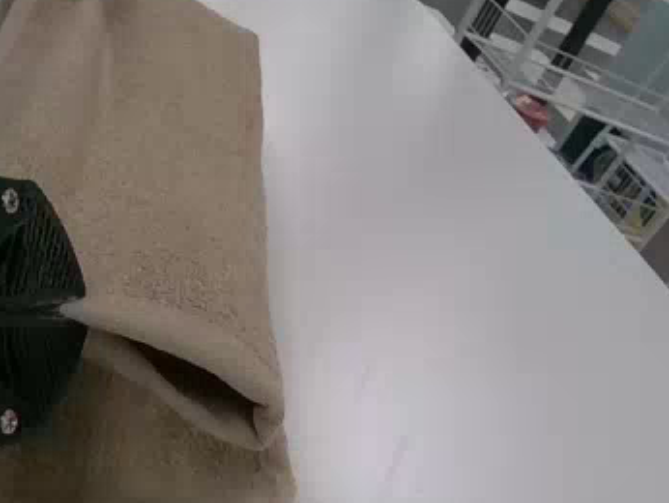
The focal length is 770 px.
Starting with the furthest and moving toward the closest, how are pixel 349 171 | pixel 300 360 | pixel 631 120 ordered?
pixel 631 120
pixel 349 171
pixel 300 360

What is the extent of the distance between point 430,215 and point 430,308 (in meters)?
0.12

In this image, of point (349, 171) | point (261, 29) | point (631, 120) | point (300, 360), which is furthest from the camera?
point (631, 120)

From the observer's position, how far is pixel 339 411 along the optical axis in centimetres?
35.1

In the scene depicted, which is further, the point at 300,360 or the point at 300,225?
the point at 300,225

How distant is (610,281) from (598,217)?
118 millimetres

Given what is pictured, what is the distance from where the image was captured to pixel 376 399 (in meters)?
0.37

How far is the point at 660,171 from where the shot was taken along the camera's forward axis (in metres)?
2.27

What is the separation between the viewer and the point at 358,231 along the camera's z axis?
1.639ft

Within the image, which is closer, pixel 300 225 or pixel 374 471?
pixel 374 471

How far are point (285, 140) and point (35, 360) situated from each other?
16.07 inches

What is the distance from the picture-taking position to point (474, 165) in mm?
675

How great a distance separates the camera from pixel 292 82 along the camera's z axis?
2.147 ft

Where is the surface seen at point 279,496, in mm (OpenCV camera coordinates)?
(-20, 90, 273)

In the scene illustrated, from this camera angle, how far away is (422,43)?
0.92 m

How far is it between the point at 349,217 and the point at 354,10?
0.47 m

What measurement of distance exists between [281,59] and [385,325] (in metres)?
0.35

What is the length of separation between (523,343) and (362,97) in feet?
1.02

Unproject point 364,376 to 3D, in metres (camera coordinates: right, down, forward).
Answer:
(0.015, 0.063, 0.380)

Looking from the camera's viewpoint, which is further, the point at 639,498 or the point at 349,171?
the point at 349,171

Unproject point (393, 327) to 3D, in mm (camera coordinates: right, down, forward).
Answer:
(33, 43, 425)

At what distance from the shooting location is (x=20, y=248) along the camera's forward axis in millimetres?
166

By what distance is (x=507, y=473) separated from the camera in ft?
1.20
